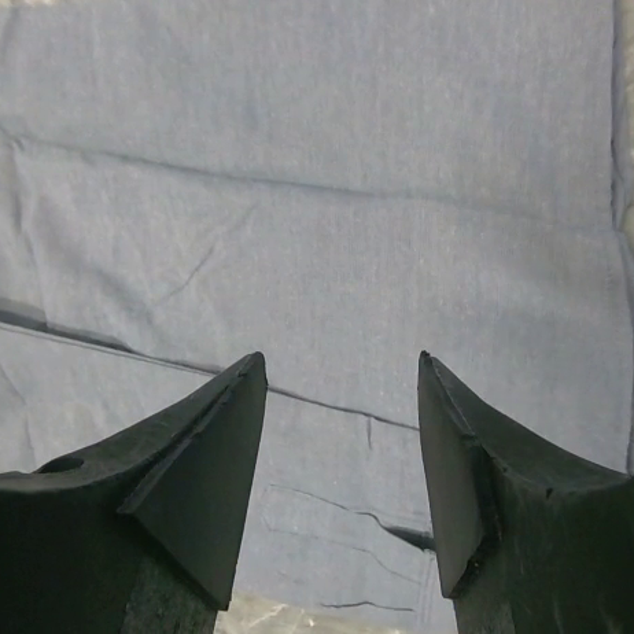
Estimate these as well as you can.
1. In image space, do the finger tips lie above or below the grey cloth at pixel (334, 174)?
below
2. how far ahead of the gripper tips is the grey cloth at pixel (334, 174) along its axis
122 millimetres
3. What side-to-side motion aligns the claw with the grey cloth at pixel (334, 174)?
left 7 millimetres
